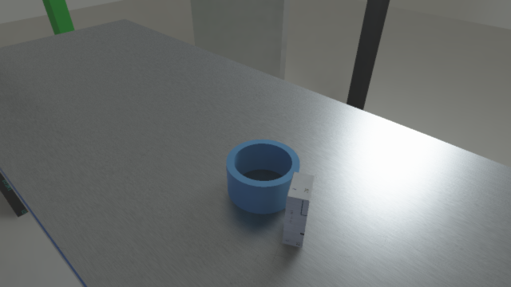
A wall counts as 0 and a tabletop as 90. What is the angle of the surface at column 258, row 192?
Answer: 0°.
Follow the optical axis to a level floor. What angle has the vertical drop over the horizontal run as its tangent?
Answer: 37°.
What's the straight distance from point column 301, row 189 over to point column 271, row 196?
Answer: 6.5 cm.
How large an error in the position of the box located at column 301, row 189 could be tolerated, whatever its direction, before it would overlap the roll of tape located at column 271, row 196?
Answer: 1.5 cm.
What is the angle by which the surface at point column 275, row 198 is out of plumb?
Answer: 0°.
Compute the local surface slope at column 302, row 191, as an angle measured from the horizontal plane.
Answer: 0°.
